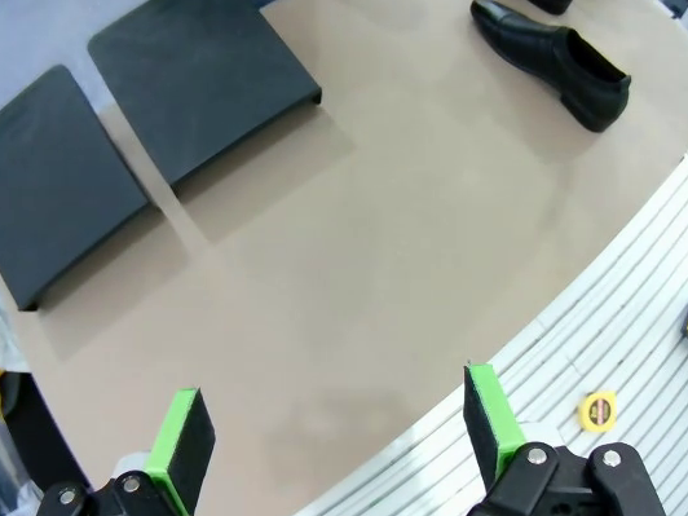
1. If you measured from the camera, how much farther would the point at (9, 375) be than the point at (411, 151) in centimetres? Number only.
40.1
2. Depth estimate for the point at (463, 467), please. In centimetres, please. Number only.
59.3
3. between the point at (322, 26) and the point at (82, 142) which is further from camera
point at (322, 26)
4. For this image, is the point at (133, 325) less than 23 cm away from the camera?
No
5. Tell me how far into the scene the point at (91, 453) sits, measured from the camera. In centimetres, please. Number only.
47.3
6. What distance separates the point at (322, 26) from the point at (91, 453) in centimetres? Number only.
65.9
